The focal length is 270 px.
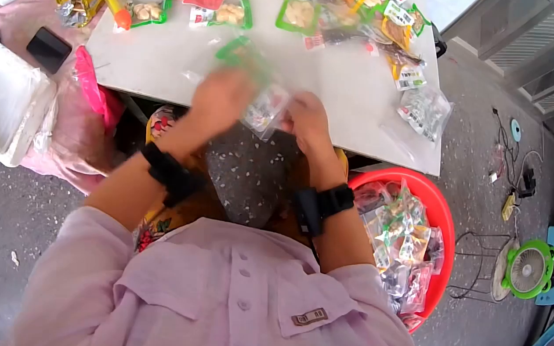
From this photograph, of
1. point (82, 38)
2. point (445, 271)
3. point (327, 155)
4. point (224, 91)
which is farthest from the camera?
point (445, 271)

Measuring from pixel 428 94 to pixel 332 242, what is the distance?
0.40 metres

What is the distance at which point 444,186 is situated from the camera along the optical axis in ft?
3.67

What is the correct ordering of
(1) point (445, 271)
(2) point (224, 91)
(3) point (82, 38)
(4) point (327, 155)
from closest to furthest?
1. (2) point (224, 91)
2. (4) point (327, 155)
3. (3) point (82, 38)
4. (1) point (445, 271)

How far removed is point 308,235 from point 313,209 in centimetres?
4.3

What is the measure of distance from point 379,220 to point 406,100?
1.349 ft

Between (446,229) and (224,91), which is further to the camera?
(446,229)

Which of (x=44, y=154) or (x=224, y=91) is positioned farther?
(x=44, y=154)

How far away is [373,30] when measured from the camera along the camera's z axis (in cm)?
49.9

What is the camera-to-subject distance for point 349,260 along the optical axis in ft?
1.23

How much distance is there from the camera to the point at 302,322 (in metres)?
0.23

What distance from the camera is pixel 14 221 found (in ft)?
2.30

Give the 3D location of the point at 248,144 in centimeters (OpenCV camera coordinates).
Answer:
(-9.7, -9.9, 91.4)

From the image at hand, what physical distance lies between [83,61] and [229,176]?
0.59 metres

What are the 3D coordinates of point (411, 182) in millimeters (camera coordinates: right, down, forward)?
(477, 47, 869)

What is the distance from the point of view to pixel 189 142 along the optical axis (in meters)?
0.34

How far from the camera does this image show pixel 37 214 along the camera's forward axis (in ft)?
2.35

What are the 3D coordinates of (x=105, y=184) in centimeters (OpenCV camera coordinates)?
(-20.4, 1.9, 27.6)

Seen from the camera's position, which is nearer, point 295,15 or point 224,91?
point 224,91

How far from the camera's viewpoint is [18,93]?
1.138ft

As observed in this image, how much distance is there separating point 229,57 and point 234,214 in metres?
0.57

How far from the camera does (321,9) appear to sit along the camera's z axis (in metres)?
0.50

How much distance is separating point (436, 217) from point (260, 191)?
674 mm
